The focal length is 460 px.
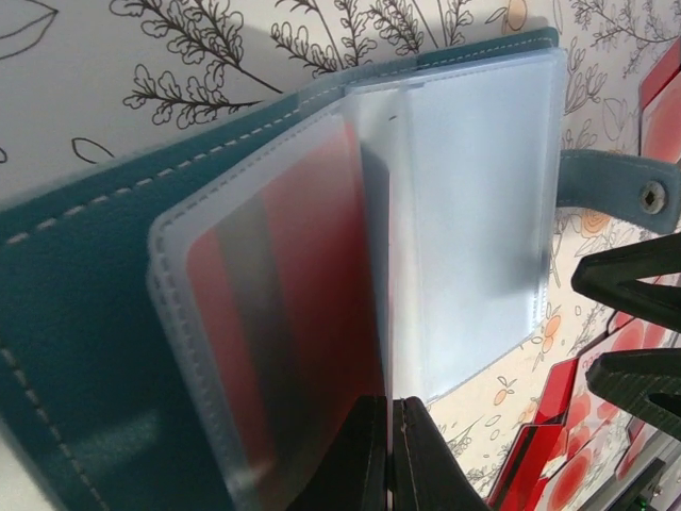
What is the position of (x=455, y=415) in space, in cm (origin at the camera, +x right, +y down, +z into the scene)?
(4.6, 6.4, 18.0)

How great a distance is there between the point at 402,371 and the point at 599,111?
0.13 metres

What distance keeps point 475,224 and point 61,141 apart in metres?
0.09

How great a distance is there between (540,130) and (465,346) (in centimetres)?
6.8

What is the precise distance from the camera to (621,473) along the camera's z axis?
1.347 feet

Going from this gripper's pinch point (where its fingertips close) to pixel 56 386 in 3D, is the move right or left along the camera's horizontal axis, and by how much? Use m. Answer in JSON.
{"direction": "left", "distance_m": 0.057}

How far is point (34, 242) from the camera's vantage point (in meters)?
0.07

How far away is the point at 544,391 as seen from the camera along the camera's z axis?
0.747ft

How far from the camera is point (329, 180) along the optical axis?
0.301 feet

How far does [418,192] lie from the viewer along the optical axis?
0.357 feet

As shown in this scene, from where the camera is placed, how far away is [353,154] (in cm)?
9.6

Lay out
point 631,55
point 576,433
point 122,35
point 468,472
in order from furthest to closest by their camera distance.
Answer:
point 576,433, point 468,472, point 631,55, point 122,35

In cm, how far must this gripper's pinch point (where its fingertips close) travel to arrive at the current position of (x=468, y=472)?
13.7

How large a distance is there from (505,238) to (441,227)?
1.13 inches

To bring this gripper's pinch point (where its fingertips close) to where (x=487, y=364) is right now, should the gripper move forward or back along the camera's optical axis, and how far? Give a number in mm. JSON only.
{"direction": "forward", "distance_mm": 57}

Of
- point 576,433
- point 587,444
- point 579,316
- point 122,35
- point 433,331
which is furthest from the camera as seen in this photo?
point 587,444

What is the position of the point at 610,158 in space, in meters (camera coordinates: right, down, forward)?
(0.083, -0.030, 0.134)

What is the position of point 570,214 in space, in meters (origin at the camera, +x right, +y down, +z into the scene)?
(0.097, -0.017, 0.185)

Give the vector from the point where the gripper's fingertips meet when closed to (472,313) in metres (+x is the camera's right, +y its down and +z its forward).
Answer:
(0.030, -0.017, 0.043)

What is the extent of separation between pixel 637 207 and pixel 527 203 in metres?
0.03

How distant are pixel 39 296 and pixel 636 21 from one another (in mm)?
208

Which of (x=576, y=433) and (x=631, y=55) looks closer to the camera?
(x=631, y=55)

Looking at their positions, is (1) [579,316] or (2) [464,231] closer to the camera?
(2) [464,231]

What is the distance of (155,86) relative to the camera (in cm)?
8.0

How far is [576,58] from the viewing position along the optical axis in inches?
5.91

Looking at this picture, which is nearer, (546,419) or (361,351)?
(361,351)

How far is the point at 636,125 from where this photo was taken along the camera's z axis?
0.641ft
